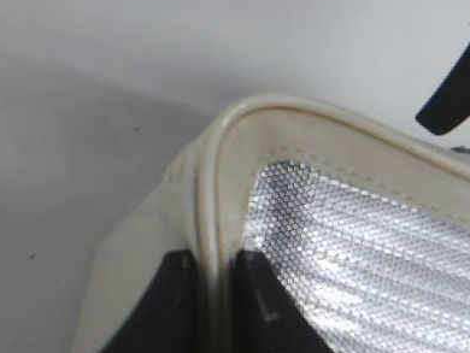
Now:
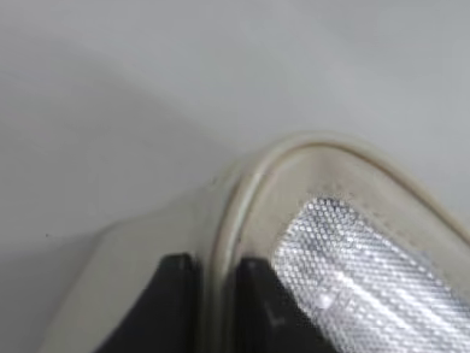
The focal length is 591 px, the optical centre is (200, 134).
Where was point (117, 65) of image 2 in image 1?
[81, 74]
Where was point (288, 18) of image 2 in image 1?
out of view
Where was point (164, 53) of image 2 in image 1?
[125, 53]
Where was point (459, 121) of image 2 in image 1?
[436, 58]
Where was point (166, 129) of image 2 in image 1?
[143, 127]
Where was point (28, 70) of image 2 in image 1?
out of view
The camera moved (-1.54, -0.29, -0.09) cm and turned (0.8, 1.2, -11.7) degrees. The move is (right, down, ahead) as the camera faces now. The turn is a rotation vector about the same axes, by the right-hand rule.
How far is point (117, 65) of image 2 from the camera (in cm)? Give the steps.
Match in image 1: (81, 74)
Lens distortion: small
Without the rotation = (81, 74) rotated by (-0.8, -1.2, 11.7) degrees = (82, 58)
Disparity in x = 82 - 117 = -35 px
Pixels from centre = 82 - 200 = -118 px
Depth = (focal length * move right - pixels from centre * move ahead) / disparity = (591 * (-1.54) - (-118) * (-0.09)) / (-35) = (-910.14 - 10.62) / (-35) = -920.76 / (-35) = 26.3 cm
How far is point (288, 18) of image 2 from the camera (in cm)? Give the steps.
Match in image 1: out of view, so can't triangulate
Depth ~ 29.8 cm
